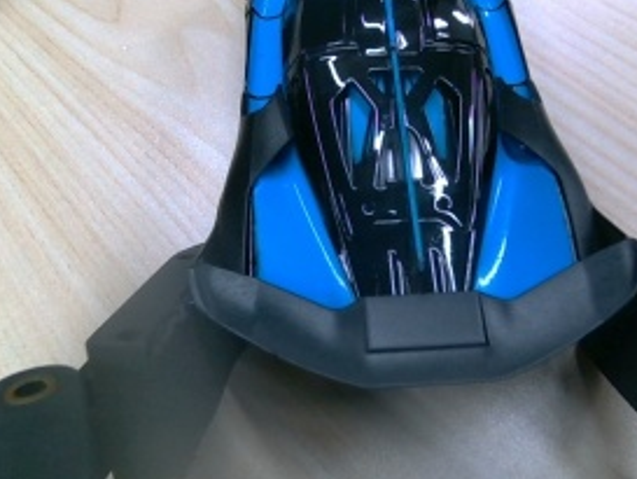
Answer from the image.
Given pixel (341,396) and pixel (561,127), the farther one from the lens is pixel (561,127).
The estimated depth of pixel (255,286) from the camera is 0.07 m.
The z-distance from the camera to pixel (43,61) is 0.16 m.
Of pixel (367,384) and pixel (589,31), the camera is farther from pixel (589,31).
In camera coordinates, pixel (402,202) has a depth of 0.09 m.
